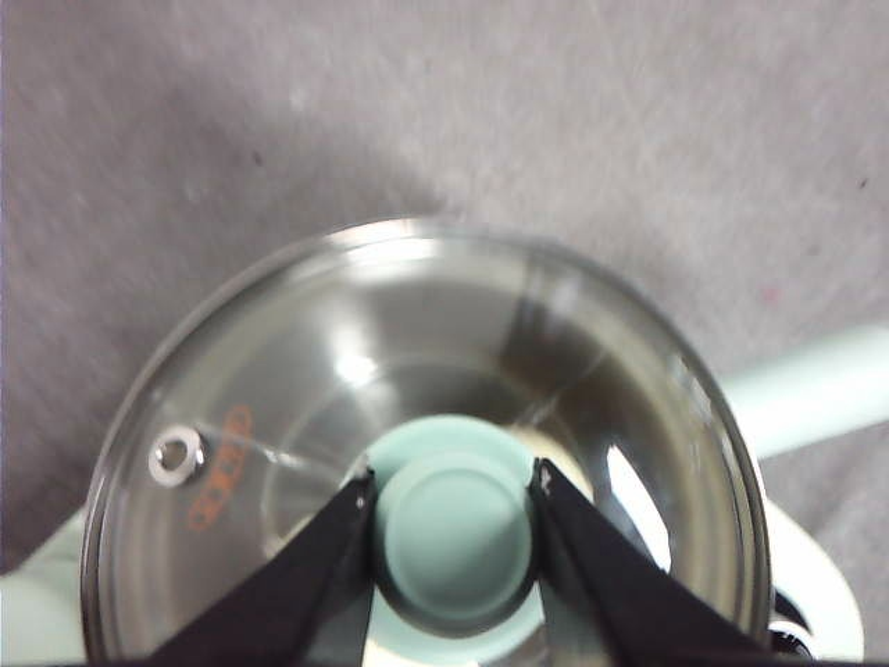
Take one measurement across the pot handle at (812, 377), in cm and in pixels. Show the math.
True span ≈ 2.9 cm
Edges: (802, 346), (831, 435)
Span in pixels = sqrt((831 - 802)^2 + (435 - 346)^2) = 94 px
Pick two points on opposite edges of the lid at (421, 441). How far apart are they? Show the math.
True span ≈ 15.1 cm
Edges: (106, 441), (741, 441)
Span in pixels = 741 - 106 = 635 px
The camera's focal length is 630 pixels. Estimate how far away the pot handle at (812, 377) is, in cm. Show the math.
Depth = focal length * true span / span in pixels = 630 * 2.9 / 94 = 19.4 cm
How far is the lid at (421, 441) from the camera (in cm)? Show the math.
Depth = focal length * true span / span in pixels = 630 * 15.1 / 635 = 15.0 cm
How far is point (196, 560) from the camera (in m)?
0.15
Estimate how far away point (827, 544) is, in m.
0.30
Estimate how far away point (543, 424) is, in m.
0.17
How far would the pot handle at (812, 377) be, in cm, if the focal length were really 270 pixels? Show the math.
Depth = focal length * true span / span in pixels = 270 * 2.9 / 94 = 8.3 cm
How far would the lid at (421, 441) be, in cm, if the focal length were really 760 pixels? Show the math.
Depth = focal length * true span / span in pixels = 760 * 15.1 / 635 = 18.1 cm
